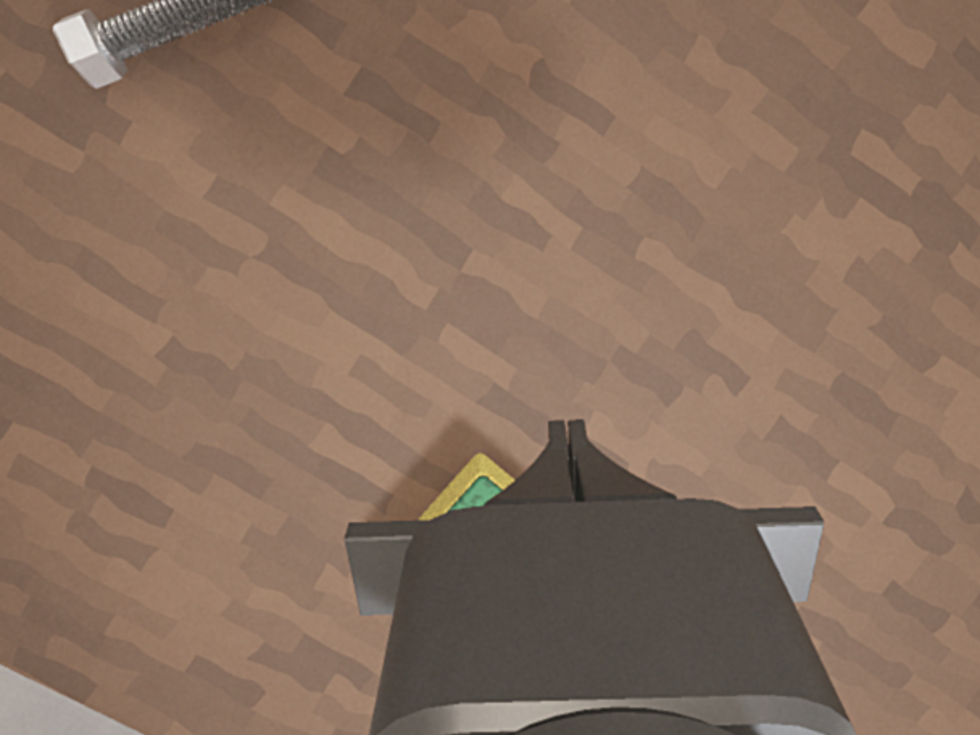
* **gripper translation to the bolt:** 0.165 m to the left, then 0.101 m up, then 0.150 m forward
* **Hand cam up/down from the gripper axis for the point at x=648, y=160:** Up
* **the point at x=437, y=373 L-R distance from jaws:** 0.052 m to the left
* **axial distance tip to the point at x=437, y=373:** 0.129 m
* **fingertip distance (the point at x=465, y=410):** 0.145 m
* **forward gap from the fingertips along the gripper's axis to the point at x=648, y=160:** 0.169 m
